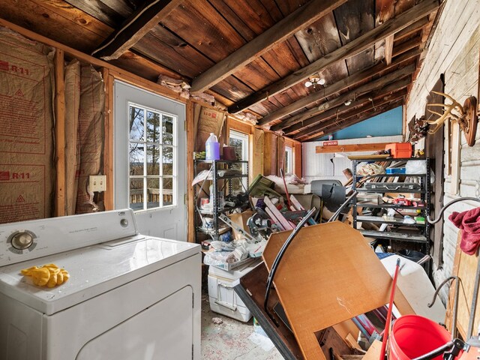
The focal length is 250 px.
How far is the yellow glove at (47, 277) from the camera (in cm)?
85.7
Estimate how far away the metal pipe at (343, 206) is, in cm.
133.5
